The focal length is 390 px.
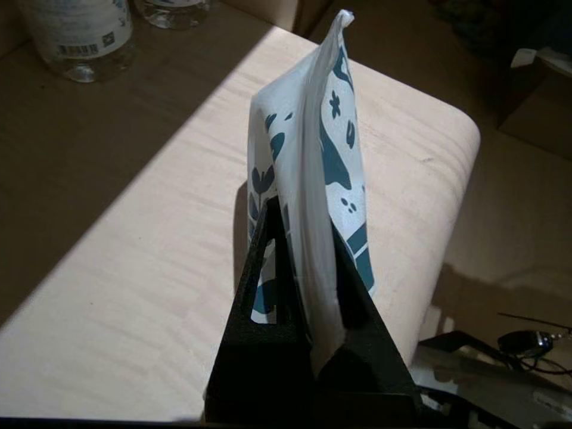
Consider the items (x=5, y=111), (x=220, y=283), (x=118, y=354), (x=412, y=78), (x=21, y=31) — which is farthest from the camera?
(x=412, y=78)

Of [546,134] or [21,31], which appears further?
[546,134]

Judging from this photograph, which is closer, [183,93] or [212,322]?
[212,322]

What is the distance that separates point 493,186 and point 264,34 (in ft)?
4.213

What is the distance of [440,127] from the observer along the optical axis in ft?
1.055

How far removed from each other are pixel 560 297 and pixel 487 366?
617mm

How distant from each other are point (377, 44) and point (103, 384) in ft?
5.731

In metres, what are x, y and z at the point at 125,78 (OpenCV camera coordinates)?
(-0.123, -0.105, 0.292)

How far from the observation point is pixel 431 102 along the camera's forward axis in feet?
1.097

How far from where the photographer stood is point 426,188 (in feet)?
0.945

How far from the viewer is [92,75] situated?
277mm

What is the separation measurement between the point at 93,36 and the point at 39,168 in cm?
9.6

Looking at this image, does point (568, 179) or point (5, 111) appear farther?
point (568, 179)

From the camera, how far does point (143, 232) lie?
23.2 centimetres

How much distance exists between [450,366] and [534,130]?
42.81 inches

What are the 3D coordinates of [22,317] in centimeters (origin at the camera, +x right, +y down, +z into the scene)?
(-14.0, 5.5, 19.5)

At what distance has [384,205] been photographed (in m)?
0.274

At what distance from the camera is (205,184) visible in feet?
0.842

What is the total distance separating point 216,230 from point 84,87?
156 mm

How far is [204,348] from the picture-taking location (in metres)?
0.206

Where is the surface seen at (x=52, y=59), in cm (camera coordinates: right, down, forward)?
(-16.4, -11.0, 26.3)

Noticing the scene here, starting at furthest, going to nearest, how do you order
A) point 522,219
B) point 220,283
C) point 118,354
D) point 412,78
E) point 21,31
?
point 412,78 → point 522,219 → point 21,31 → point 220,283 → point 118,354

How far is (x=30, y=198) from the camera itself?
0.230 m
